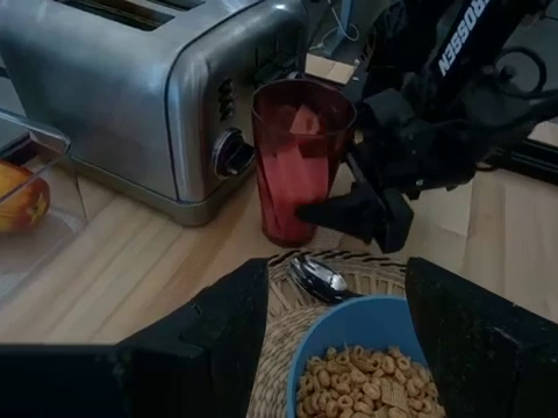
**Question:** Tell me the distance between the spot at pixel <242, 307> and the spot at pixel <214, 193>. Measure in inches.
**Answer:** Straight line: 13.5 inches.

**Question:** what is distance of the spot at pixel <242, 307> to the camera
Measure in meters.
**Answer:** Around 0.077 meters.

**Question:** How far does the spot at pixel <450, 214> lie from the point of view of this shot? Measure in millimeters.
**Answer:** About 463 millimeters from the camera.

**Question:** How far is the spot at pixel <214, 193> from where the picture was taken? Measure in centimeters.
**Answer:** About 41.2 centimeters from the camera.

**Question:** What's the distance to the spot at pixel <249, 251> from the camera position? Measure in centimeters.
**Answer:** Maybe 40.3 centimeters.

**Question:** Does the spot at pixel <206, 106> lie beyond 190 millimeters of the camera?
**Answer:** Yes.

